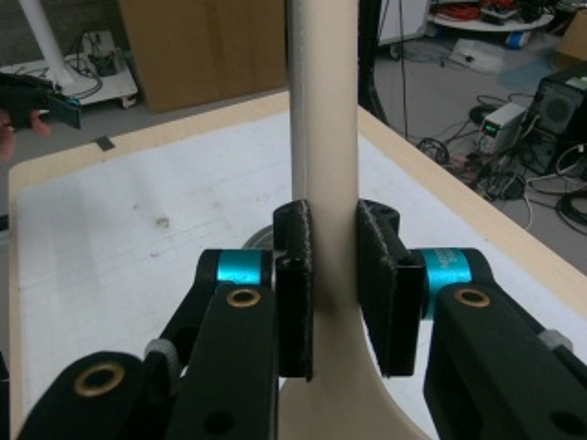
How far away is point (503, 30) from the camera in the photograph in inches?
97.91

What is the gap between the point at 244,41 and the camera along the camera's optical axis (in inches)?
76.75

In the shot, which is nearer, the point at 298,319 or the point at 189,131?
the point at 298,319

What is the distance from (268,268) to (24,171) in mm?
678

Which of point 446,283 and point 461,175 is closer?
point 446,283

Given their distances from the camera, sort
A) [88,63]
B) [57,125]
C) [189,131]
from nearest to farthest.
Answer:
[189,131]
[57,125]
[88,63]

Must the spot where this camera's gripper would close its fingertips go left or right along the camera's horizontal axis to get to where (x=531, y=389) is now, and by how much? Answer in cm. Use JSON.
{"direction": "right", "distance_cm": 2.0}

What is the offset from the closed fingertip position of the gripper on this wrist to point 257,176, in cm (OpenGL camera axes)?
(-6.0, 6.8, -46.1)

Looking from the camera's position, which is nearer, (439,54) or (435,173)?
(435,173)

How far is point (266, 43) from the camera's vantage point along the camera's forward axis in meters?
2.00

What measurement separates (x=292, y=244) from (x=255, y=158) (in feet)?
1.76

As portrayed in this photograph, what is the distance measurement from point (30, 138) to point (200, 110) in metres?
0.80

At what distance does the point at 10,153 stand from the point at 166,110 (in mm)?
1710

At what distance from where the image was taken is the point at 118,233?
494mm

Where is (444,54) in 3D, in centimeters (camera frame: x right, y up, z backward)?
(96.2, 105.8, -252.9)

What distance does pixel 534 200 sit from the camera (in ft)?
4.98

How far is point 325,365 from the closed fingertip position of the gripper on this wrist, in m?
0.03

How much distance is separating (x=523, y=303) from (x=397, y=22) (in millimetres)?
2437

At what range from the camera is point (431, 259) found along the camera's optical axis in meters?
0.08

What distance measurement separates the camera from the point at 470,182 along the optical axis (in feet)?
5.12

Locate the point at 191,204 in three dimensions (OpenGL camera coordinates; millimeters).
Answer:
(-136, 21, -532)

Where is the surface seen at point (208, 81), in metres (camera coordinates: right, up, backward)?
(-0.433, 0.703, -2.014)

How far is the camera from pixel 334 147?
9.3cm

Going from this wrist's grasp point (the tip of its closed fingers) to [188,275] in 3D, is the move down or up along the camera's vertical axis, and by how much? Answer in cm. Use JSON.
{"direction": "down", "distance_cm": 5.6}

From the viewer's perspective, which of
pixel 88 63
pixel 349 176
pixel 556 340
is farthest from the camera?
pixel 88 63

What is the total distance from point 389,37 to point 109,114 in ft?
5.62

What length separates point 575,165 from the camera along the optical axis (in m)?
1.57
